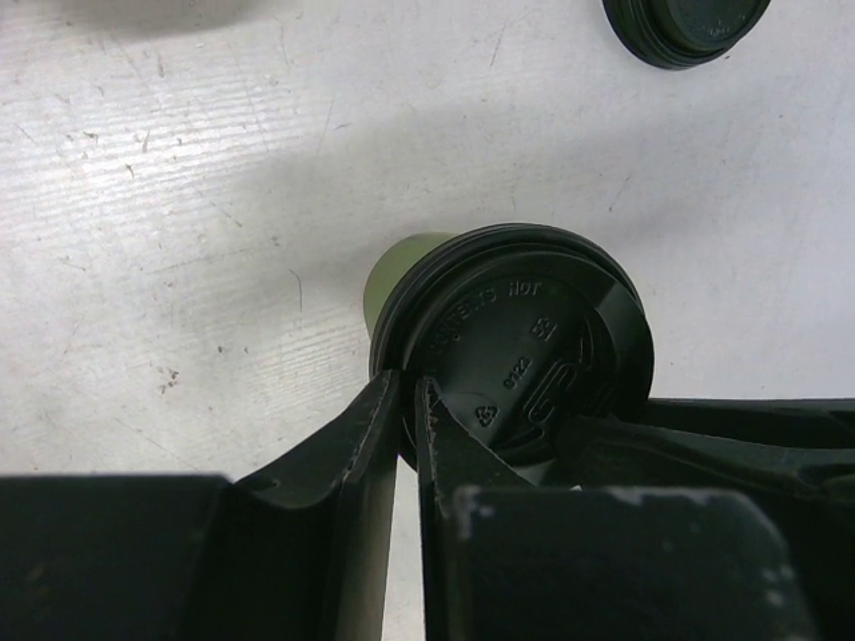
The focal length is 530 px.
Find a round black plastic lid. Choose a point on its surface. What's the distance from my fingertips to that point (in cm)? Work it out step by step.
Where the fingertips would meet: at (407, 387), depth ≈ 14.9 cm
Round black plastic lid: at (521, 317), depth ≈ 15.1 cm
Ahead = object depth − fingertip depth = 15.1 − 14.9 = 0.2 cm
Right of the fingertips ≈ 3.3 cm
Down from the fingertips ≈ -2.0 cm
Distance = √(ahead² + right² + down²) = √(0.2² + 3.3² + (-2.0)²) = 3.9 cm
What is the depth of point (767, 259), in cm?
32.2
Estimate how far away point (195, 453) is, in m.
0.254
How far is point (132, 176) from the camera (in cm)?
21.5
